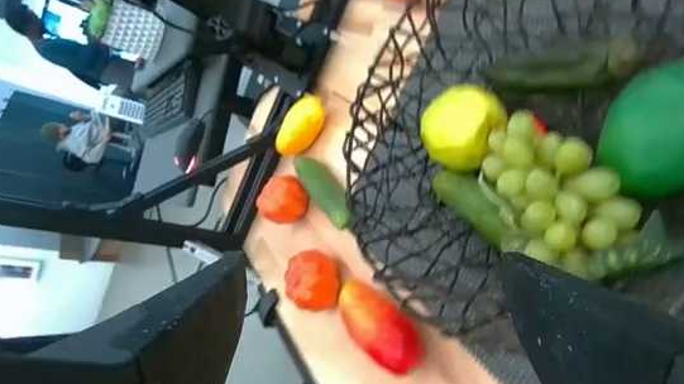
**How far is point x=591, y=200 from where the picture was taken? Roughly is fine. Write numbers in words.**
Ten inches.

**How much farther off is point x=204, y=253 than point x=529, y=53? Roughly is fine. Write numbers in words.**
Fourteen inches.

**In this picture, how far from the camera is point x=133, y=291? Roughly is fine. Write numbers in words.**
One hundred eighty-seven inches.

**Can you tell if point x=267, y=198 is more than 50 inches away from the camera?**
Nope.

**Looking at this photo, what's the depth of point x=57, y=148? Roughly is fine. Write numbers in words.**
One hundred seventy-three inches.

**Please tell me the depth of point x=604, y=192 as seen from the camera. Roughly is fine. Write numbers in words.**
Ten inches.

**dist point x=267, y=198 to point x=604, y=192? Roughly is fine. Write numbers in words.**
Eighteen inches.

